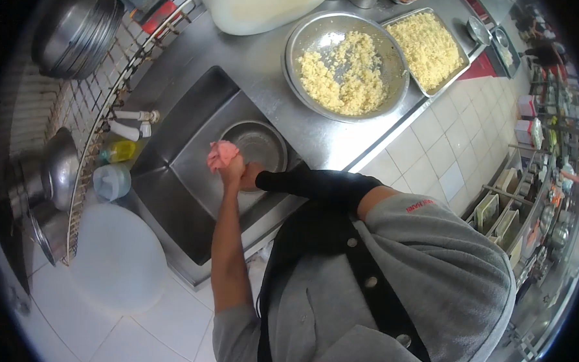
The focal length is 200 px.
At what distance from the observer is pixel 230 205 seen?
48.6 centimetres

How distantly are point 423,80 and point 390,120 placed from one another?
8.46 inches

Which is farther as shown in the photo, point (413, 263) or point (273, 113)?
point (273, 113)

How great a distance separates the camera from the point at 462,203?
151.0 cm

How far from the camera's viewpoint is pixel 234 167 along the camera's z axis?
22.29 inches

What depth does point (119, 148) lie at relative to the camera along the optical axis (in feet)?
1.814

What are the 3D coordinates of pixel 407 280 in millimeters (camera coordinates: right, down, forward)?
(112, 95, 148)

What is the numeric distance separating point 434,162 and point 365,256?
68.17 inches

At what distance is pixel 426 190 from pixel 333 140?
1410mm

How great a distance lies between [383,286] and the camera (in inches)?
6.46

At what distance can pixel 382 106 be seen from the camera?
492mm

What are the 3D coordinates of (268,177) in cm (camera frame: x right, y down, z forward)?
(-5.9, -0.9, 56.4)

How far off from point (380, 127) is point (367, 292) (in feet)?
1.840

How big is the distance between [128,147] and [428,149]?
205.5 cm

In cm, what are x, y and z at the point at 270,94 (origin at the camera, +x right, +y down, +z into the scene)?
(-5.9, -27.0, 58.0)

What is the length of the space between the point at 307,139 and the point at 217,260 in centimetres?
43.1

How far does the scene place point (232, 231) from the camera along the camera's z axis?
426 mm

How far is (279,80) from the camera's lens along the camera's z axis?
1.860 feet

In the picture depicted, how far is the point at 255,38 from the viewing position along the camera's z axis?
54.9cm
